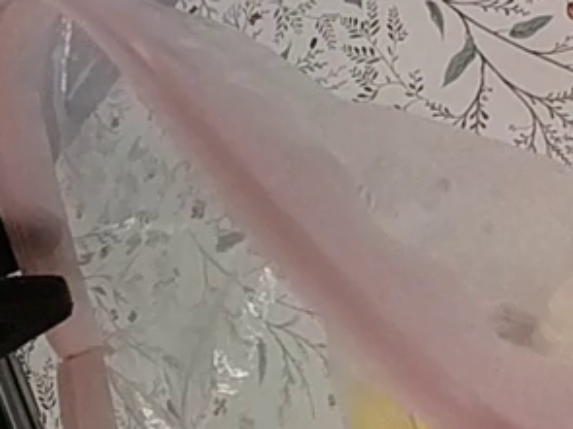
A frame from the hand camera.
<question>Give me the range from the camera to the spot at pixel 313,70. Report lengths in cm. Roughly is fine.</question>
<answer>Approximately 51 cm.</answer>
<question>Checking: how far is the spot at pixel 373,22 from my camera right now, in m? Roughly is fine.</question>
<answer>Roughly 0.49 m.</answer>
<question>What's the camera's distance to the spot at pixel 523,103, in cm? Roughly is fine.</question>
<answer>39 cm.</answer>
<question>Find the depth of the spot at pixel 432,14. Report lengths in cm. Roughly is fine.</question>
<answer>The camera is 46 cm from the spot at pixel 432,14.</answer>
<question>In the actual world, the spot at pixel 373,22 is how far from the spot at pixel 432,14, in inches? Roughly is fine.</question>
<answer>Around 2 in.</answer>
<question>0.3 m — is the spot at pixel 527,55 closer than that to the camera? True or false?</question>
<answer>False.</answer>
